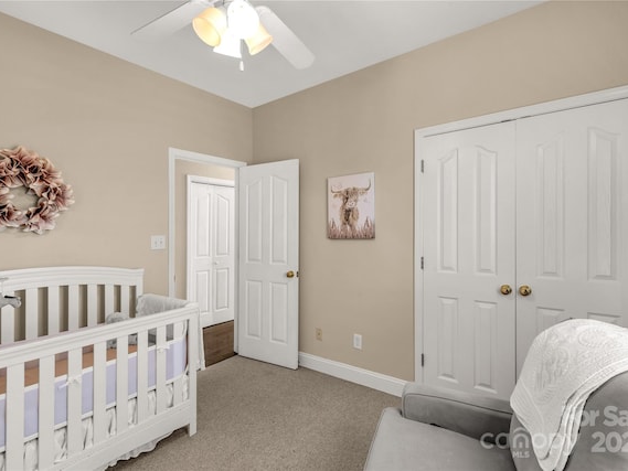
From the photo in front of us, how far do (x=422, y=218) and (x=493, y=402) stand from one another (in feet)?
4.33

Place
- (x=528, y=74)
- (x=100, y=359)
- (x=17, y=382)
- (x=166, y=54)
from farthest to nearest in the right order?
(x=166, y=54) > (x=528, y=74) > (x=100, y=359) > (x=17, y=382)

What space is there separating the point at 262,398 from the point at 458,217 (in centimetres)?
193

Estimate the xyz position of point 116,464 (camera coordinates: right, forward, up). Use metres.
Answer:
(-1.05, 1.80, -1.22)

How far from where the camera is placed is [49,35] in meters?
2.20

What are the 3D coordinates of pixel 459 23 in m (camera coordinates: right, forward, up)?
(0.93, 2.10, 1.35)

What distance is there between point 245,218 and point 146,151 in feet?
3.46

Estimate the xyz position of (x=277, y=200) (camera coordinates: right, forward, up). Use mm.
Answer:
(-337, 3121, 329)

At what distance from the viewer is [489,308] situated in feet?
6.93

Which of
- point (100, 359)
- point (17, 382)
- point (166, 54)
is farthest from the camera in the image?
point (166, 54)

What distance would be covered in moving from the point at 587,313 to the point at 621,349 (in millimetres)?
1180

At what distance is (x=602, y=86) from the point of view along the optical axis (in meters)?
1.76

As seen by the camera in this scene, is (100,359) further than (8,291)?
No

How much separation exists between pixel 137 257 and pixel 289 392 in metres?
1.59

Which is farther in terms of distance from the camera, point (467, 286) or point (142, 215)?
point (142, 215)

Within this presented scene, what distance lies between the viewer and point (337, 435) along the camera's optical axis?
2028mm

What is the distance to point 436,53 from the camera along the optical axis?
2.31 metres

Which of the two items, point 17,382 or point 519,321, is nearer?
point 17,382

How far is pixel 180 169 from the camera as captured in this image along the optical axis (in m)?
3.87

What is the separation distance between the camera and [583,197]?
5.91ft

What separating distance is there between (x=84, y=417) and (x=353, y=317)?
6.06ft

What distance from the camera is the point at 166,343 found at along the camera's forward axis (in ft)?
6.29

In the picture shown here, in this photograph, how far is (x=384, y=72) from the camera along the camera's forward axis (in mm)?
2557
